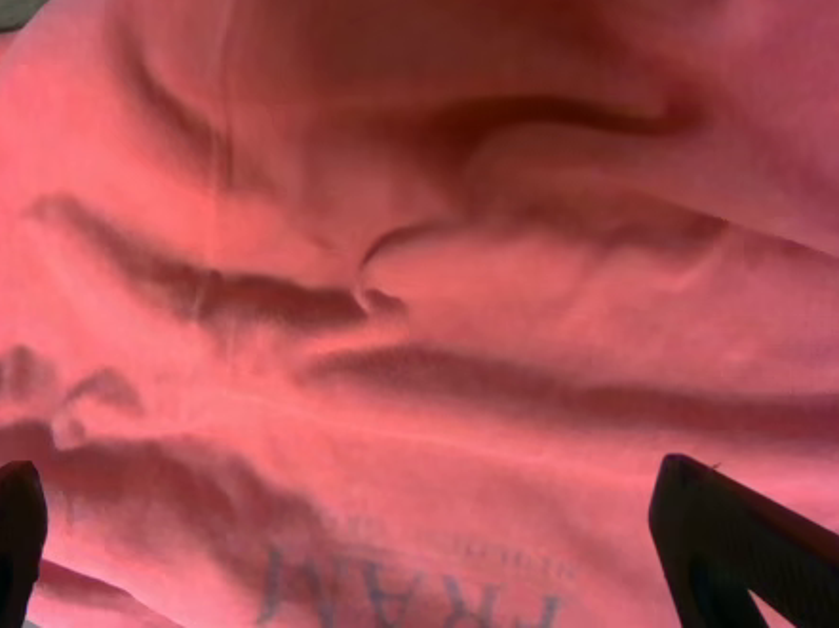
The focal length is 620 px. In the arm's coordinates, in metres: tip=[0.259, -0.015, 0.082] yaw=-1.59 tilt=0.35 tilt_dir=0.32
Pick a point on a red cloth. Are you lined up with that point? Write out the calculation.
Red cloth: at (383, 231)
Where the gripper would land: (380, 369)
Offset right in the picture ≈ 0.000 m
Offset up in the picture ≈ 0.041 m
Picture right, in the arm's axes = (cos(yaw), sin(yaw)) = (cos(-1.59), sin(-1.59)) = (-0.019, -1.000)
Picture up, in the arm's axes = (-sin(yaw), cos(yaw)) = (1.000, -0.019)
Move = offset right × picture right + offset up × picture up = 0.000 × (-0.019, -1.000) + 0.041 × (1.000, -0.019) = (0.041, -0.001) m
New position = tip + move = (0.259, -0.015) + (0.041, -0.001) = (0.300, -0.016) m
Distance to move = √(0.041² + (-0.001)²) = 0.041 m
Lined up (within 0.02 m)? 0.041 ≥ 0.02, so no
